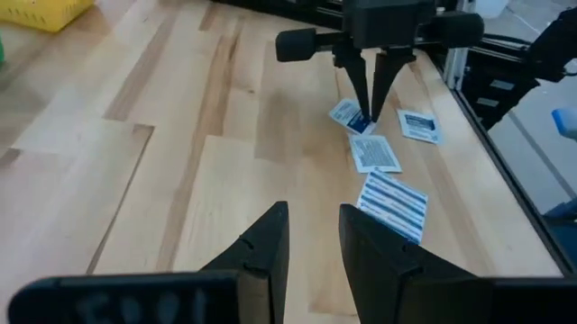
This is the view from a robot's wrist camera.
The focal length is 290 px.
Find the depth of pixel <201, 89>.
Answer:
Around 29.8 cm.
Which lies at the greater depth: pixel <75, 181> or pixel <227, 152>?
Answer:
Pixel <227, 152>.
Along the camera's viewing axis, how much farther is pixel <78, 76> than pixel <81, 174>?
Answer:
Around 6.1 cm.
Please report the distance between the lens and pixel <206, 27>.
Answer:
Around 37.9 cm.
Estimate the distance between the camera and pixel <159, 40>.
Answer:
Around 33.6 cm.
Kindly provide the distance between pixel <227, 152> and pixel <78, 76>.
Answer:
Around 16.0 cm.
